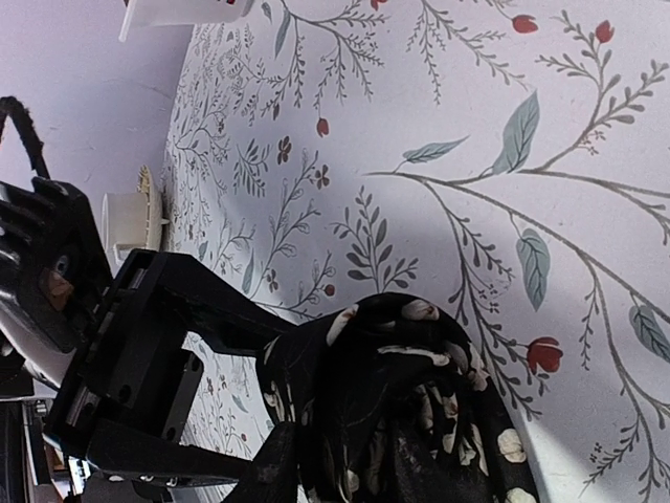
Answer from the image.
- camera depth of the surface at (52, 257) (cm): 7.2
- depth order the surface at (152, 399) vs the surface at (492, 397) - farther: surface at (152, 399)
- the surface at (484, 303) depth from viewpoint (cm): 10.7
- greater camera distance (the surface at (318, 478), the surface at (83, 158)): surface at (83, 158)
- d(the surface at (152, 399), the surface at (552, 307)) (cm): 16.7
